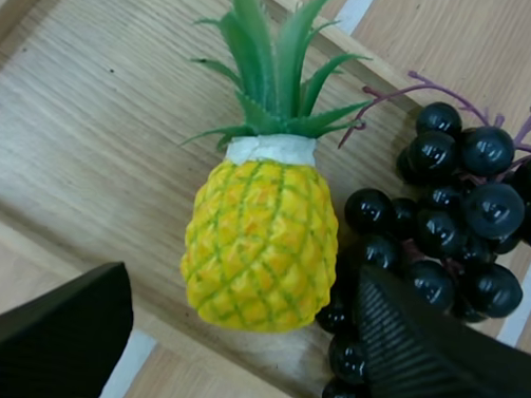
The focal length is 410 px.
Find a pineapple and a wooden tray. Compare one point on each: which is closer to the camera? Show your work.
Pineapple: pixel (261, 234), depth ≈ 13.7 cm
Wooden tray: pixel (73, 115), depth ≈ 18.3 cm
Depths: 13.7 < 18.3
Closer: pineapple
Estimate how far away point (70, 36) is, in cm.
18.6
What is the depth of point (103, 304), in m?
0.10
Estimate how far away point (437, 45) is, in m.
0.23
